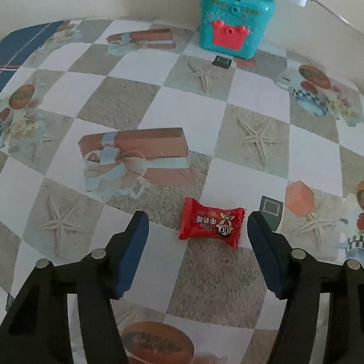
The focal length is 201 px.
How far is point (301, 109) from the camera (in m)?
0.191
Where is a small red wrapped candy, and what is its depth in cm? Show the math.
Position in the image: (212, 222)
Endpoints: (180, 218), (241, 229)
Size in pixels = sqrt((241 - 180)^2 + (229 - 218)^2) = 62 px
Real size: about 4.1 cm
Depth = focal length * real size / size in pixels = 201 * 4.1 / 62 = 13.3 cm
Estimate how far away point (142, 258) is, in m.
0.122
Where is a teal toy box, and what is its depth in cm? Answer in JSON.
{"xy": [235, 26], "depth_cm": 17.6}
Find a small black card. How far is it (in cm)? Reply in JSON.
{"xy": [222, 62], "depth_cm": 21.0}
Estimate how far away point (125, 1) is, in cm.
22.3
